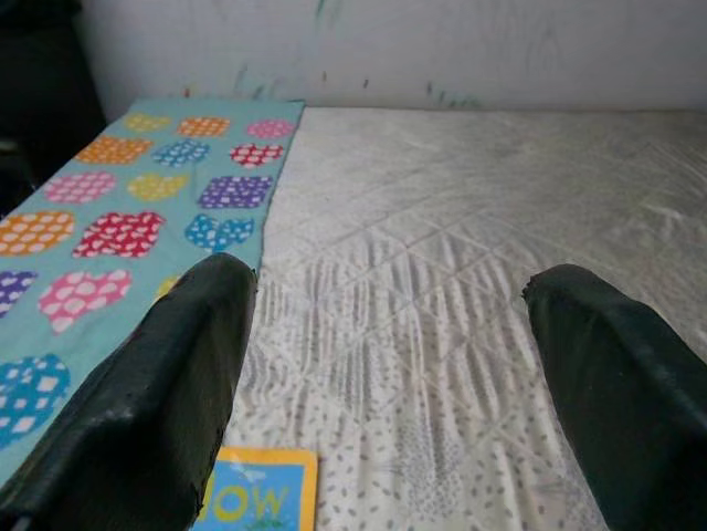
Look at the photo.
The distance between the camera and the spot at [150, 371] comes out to two inches.
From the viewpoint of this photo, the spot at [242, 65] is forty-nine inches away.
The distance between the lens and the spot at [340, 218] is thirty-two inches.
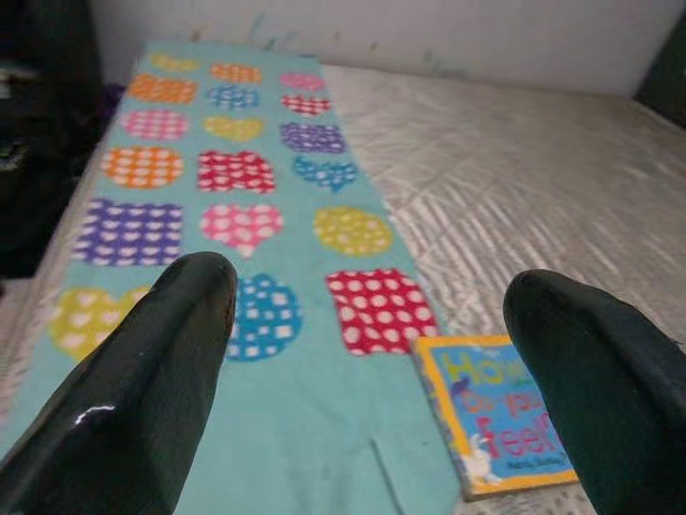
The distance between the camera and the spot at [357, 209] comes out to twenty-nine inches.
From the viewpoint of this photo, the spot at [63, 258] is twenty-one inches away.
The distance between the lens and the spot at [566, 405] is three inches.
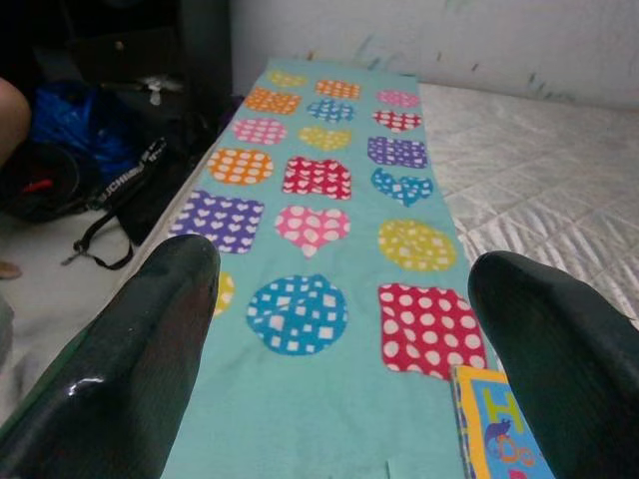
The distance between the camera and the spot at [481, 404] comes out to eighteen inches.
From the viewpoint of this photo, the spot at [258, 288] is twenty-one inches away.
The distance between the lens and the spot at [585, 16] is forty-five inches.
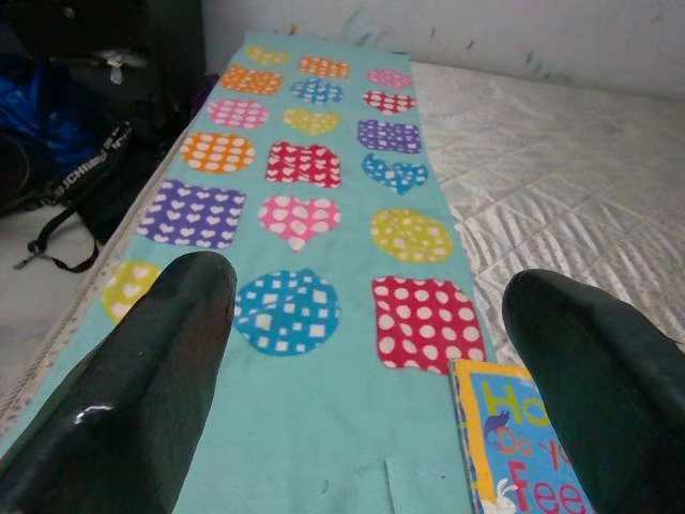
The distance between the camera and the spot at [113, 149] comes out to forty-two inches.
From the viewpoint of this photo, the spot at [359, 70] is forty-four inches away.
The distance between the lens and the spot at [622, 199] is thirty-three inches.
